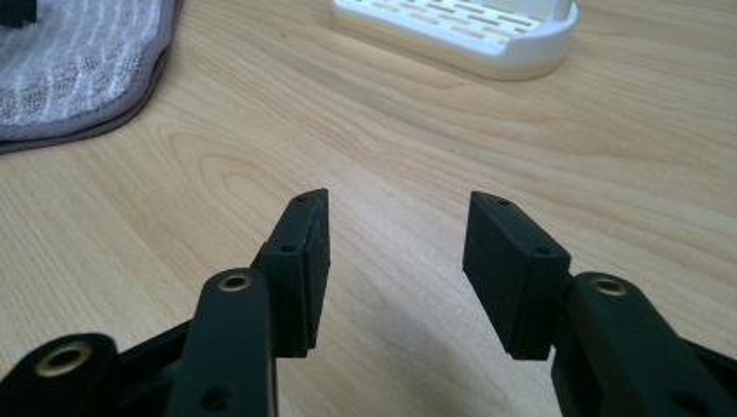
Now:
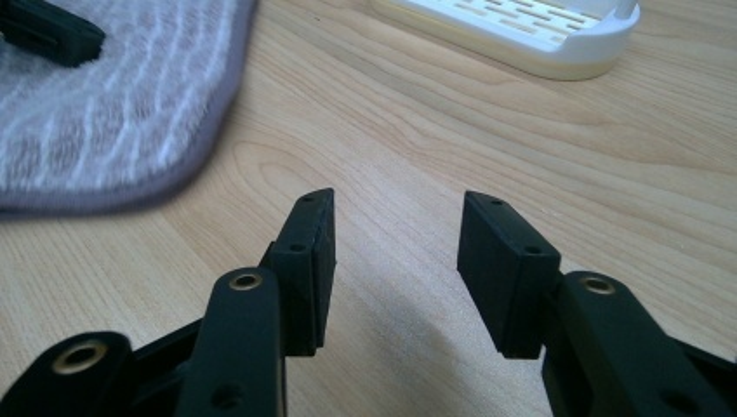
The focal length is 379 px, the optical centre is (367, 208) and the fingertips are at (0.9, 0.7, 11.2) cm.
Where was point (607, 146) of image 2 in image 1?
[548, 141]
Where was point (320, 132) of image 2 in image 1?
[280, 142]
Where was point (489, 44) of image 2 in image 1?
[441, 50]
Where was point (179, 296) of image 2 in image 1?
[144, 300]
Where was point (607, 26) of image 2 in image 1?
[547, 29]
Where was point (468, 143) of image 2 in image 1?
[418, 145]
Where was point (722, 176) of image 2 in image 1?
[653, 164]
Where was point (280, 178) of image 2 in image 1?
[241, 186]
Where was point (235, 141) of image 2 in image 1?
[201, 154]
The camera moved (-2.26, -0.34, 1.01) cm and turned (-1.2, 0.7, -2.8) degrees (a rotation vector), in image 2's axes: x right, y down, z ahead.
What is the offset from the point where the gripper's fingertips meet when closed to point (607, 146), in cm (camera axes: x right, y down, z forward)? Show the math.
Match in image 1: (548, 141)
Lens distortion: small
Without the rotation = (548, 141) rotated by (1.2, -0.7, 2.8) degrees = (546, 142)
Shift in x = 546 − 607 = -61 px
Pixels from centre = 546 − 367 = 179 px
Depth = (focal length × move right − pixels from centre × move ahead) / shift = (379 × (-2.26) − 179 × 1.01) / (-61) = (-856.54 − 180.79) / (-61) = -1037.33 / (-61) = 17.0 cm
Right of the camera = (x − centre x) × depth / focal length = (607 − 367) × 17.0 / 379 = 10.8 cm
Down from the camera = (y − centre y) × depth / focal length = (146 − 208) × 17.0 / 379 = -2.8 cm
From the fingertips = (right, down, depth) − fingertips = (10.8, -2.8, 17.0) − (0.9, 0.7, 11.2) = (9.9, -3.5, 5.8) cm
Would the fingertips close on that exact spot? no
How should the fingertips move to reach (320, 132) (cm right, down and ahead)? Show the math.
Match in image 1: (280, 142)
Lens distortion: small
Without the rotation = (280, 142) rotated by (1.2, -0.7, 2.8) degrees = (278, 129)
Shift in x = 278 − 320 = -42 px
Pixels from centre = 278 − 367 = -89 px
Depth = (focal length × move right − pixels from centre × move ahead) / shift = (379 × (-2.26) − (-89) × 1.01) / (-42) = (-856.54 − (-89.89)) / (-42) = -766.65 / (-42) = 18.3 cm
Right of the camera = (x − centre x) × depth / focal length = (320 − 367) × 18.3 / 379 = -2.3 cm
Down from the camera = (y − centre y) × depth / focal length = (132 − 208) × 18.3 / 379 = -3.7 cm
From the fingertips = (right, down, depth) − fingertips = (-2.3, -3.7, 18.3) − (0.9, 0.7, 11.2) = (-3.2, -4.4, 7.1) cm
Would the fingertips close on that exact spot? no
